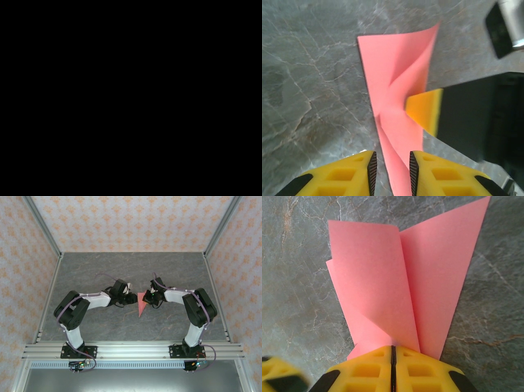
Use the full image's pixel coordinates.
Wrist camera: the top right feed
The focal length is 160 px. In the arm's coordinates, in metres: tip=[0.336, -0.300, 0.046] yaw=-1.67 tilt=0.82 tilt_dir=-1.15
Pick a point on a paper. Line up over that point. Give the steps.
Paper: at (397, 73)
Spot straight below the gripper: (361, 142)
Error right in the image: about 0.036 m
Error up in the image: about 0.053 m
Image right, in the arm's axes = (cos(yaw), sin(yaw)) = (cos(-1.67), sin(-1.67)) = (-0.099, -0.995)
Image up, in the arm's axes = (-sin(yaw), cos(yaw)) = (0.995, -0.099)
Move = error right * image right + error up * image up = 0.036 * (-0.099, -0.995) + 0.053 * (0.995, -0.099) = (0.049, -0.041) m
New position = tip + move = (0.336, -0.300) + (0.049, -0.041) = (0.385, -0.341) m
Length of the move = sqrt(0.049^2 + (-0.041)^2) = 0.064 m
Already lined up (within 0.02 m)? 0.064 >= 0.02, so no
